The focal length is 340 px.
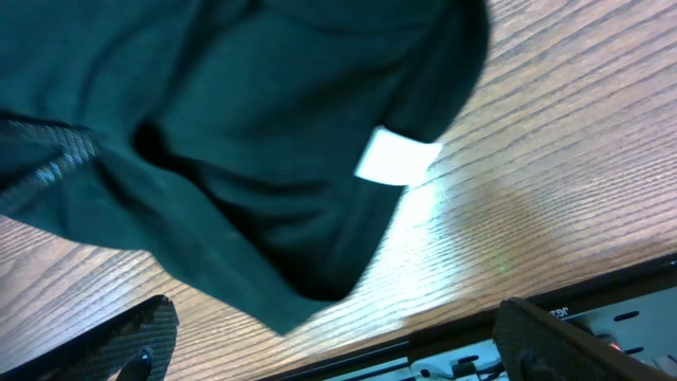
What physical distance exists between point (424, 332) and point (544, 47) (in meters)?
0.214

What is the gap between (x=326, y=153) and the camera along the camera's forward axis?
20.5 centimetres

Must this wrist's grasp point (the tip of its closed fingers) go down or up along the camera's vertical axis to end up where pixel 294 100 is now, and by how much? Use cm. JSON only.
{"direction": "up", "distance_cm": 8.5}

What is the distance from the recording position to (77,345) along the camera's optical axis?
0.064 metres

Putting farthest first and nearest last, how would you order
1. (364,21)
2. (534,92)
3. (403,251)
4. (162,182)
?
(403,251) → (162,182) → (534,92) → (364,21)

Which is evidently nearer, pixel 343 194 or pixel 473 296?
pixel 343 194

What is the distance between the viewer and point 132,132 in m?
0.205

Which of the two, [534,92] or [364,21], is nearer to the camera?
[364,21]

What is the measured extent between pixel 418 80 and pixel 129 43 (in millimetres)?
157

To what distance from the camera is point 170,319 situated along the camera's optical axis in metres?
0.093

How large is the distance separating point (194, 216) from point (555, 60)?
9.18 inches

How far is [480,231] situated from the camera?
0.784 feet

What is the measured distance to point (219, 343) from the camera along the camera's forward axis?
11.92 inches

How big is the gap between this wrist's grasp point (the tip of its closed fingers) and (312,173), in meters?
0.125

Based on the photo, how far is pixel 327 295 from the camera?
25.4 cm

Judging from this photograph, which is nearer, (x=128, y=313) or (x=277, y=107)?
(x=128, y=313)

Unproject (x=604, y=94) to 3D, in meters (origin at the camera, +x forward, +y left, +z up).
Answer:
(0.193, -0.153, 0.054)

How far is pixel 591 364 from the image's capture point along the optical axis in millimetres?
62

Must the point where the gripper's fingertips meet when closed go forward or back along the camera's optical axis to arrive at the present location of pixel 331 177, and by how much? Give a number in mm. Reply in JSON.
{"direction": "forward", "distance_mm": 117}

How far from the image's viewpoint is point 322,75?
187 millimetres

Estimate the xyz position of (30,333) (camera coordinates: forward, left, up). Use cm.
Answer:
(30.4, 27.2, -12.9)

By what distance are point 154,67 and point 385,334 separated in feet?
0.816

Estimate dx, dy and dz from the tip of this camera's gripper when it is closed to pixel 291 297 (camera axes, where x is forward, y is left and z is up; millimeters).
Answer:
(154, 32, -44)

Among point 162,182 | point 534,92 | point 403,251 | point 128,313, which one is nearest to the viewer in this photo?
point 128,313

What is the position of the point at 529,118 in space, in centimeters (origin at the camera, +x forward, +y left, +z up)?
(20.1, -11.4, 4.2)

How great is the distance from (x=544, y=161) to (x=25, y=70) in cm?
31.0

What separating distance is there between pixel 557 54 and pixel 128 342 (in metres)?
0.226
